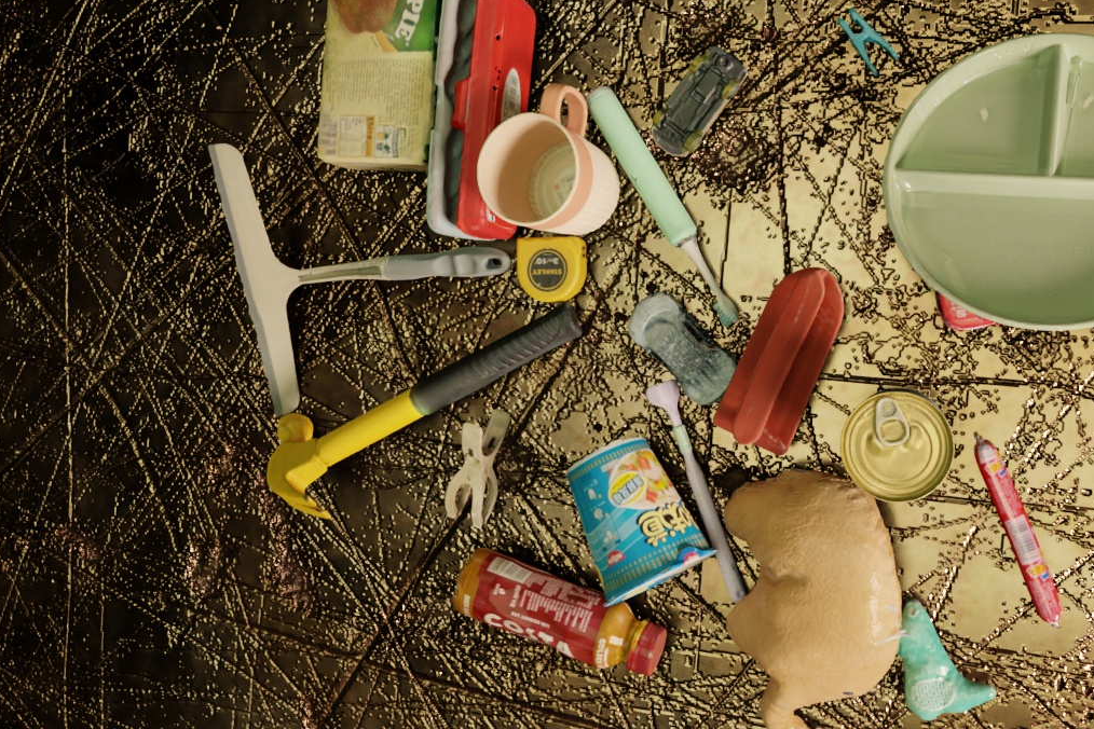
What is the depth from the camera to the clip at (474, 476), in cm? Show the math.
Edges: (502, 410), (473, 527)
Real size across the view ≈ 10.4 cm
Size in pixels = √((502 - 473)² + (527 - 410)²) = 121 px
Focal length ≈ 990 px
Depth = focal length · real size / size in pixels = 990 · 10.4 / 121 = 85.1 cm
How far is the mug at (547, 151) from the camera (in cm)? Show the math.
Edges: (553, 83), (553, 233)
Real size across the view ≈ 11.9 cm
Size in pixels = 233 - 83 = 150 px
Depth = focal length · real size / size in pixels = 990 · 11.9 / 150 = 78.5 cm
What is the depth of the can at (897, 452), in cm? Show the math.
Edges: (840, 445), (953, 445)
Real size across the view ≈ 8.1 cm
Size in pixels = 953 - 840 = 113 px
Depth = focal length · real size / size in pixels = 990 · 8.1 / 113 = 71.0 cm
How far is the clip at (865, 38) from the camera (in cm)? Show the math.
Edges: (838, 20), (878, 73)
Real size across the view ≈ 5.1 cm
Size in pixels = √((878 - 838)² + (73 - 20)²) = 66 px
Depth = focal length · real size / size in pixels = 990 · 5.1 / 66 = 76.5 cm
